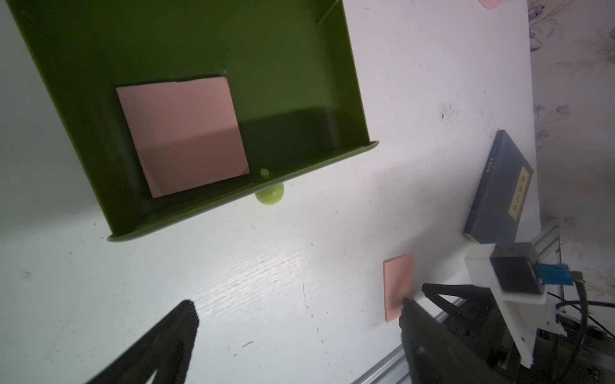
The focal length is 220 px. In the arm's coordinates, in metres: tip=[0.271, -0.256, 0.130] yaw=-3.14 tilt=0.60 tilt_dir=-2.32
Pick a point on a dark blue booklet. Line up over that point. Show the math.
Dark blue booklet: at (492, 223)
Going straight down, the gripper lands at: (250, 240)
Error right in the image ≈ 0.404 m
Error up in the image ≈ -0.016 m, ignoring height (the point only appears above the landing spot because of the viewpoint)
Image right, in the arm's axes = (cos(yaw), sin(yaw)) = (cos(-3.14), sin(-3.14)) = (-1.000, -0.002)
Image up, in the arm's axes = (-sin(yaw), cos(yaw)) = (0.002, -1.000)
Move = error right * image right + error up * image up = 0.404 * (-1.000, -0.002) + (-0.016) * (0.002, -1.000) = (-0.404, 0.015) m
Goal = tip + move = (0.271, -0.256) + (-0.404, 0.015) = (-0.133, -0.241) m
Distance to move = sqrt((-0.404)^2 + 0.015^2) = 0.404 m
Lined up already (within 0.02 m)? 0.404 >= 0.02, so no
